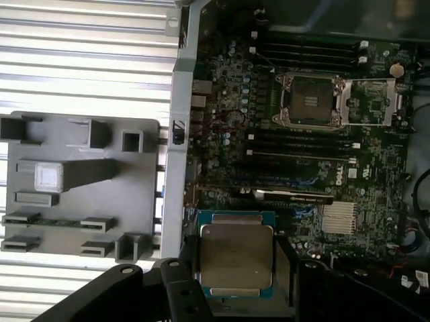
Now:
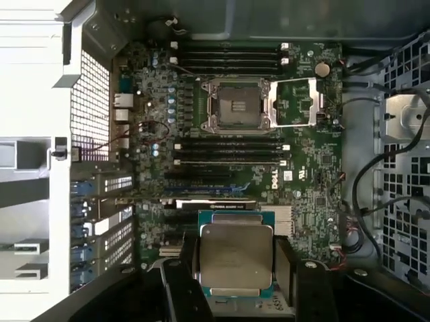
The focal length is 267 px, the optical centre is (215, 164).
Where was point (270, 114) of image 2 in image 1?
[342, 111]
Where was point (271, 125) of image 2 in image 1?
[342, 123]
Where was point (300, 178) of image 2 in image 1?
[364, 176]
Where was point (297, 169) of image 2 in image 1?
[362, 167]
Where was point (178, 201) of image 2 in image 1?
[259, 191]
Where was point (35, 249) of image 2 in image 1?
[100, 227]
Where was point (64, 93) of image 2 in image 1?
[185, 77]
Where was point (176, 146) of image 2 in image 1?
[250, 136]
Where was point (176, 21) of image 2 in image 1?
[264, 10]
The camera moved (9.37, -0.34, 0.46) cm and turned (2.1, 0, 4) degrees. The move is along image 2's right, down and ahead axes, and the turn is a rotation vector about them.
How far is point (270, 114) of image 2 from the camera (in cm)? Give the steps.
Match in image 1: (342, 111)
Lens distortion: small
Without the rotation = (342, 111) rotated by (-2.1, 0, -4) degrees = (337, 112)
Disparity in x = 337 − 270 = 67 px
Pixels from centre = 337 − 215 = 122 px
Depth = (focal length × move right − pixels from centre × move ahead) / disparity = (267 × 9.37 − 122 × 0.46) / 67 = (2501.79 − 56.12) / 67 = 2445.67 / 67 = 36.5 cm
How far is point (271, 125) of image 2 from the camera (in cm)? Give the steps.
Match in image 1: (342, 123)
Lens distortion: small
Without the rotation = (342, 123) rotated by (-2.1, 0, -4) degrees = (338, 124)
Disparity in x = 338 − 271 = 67 px
Pixels from centre = 338 − 215 = 123 px
Depth = (focal length × move right − pixels from centre × move ahead) / disparity = (267 × 9.37 − 123 × 0.46) / 67 = (2501.79 − 56.58) / 67 = 2445.21 / 67 = 36.5 cm
